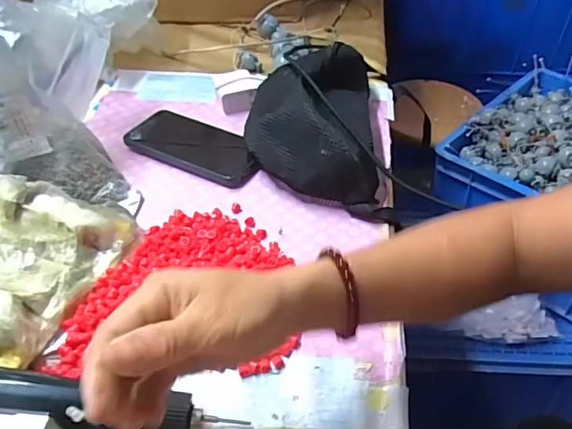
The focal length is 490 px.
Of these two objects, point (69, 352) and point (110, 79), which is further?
point (110, 79)

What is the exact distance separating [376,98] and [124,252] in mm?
409

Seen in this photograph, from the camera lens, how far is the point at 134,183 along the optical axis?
0.604m

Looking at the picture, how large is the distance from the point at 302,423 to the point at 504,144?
707 mm

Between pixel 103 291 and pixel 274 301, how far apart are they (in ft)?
0.807

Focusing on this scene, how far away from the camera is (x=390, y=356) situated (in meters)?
0.392

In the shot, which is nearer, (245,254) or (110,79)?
(245,254)

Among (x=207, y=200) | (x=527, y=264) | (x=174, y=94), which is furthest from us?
(x=174, y=94)

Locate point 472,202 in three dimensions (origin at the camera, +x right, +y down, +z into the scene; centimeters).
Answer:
(35.2, -2.1, 88.3)

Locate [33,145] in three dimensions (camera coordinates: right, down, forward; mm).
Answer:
(-258, -68, 550)

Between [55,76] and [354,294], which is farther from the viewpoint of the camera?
[55,76]

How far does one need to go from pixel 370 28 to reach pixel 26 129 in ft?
1.984

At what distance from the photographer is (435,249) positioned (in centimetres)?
31.9

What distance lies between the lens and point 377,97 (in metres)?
0.705

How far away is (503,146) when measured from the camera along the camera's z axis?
86.8cm

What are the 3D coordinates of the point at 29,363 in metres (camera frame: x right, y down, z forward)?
(-0.202, 0.121, 0.406)

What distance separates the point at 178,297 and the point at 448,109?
49.99 inches

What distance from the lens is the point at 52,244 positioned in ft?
1.587

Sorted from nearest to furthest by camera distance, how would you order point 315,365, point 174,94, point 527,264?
point 527,264 < point 315,365 < point 174,94

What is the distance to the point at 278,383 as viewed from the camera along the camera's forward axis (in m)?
0.386

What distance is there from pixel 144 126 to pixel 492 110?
64.9 centimetres

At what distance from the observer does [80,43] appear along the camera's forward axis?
618 mm

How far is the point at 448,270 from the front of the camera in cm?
32.0
